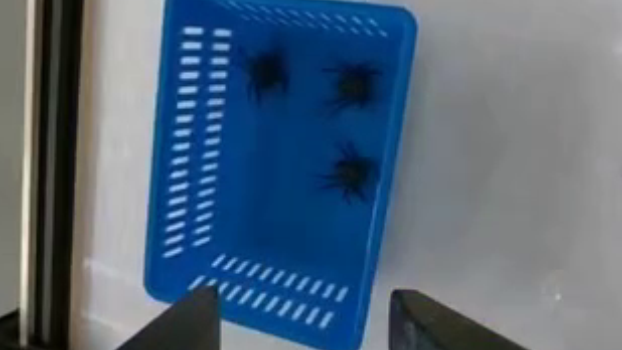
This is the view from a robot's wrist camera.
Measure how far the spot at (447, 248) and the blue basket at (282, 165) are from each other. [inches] Around 3.7 inches, point to point.
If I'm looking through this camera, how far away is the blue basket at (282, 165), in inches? About 13.6 inches.
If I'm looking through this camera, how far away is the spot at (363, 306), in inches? Roughly 11.4 inches.
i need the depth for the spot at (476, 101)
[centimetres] The camera is 31.4 centimetres from the spot at (476, 101).
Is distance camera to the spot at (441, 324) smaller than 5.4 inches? yes
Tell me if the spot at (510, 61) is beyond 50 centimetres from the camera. no
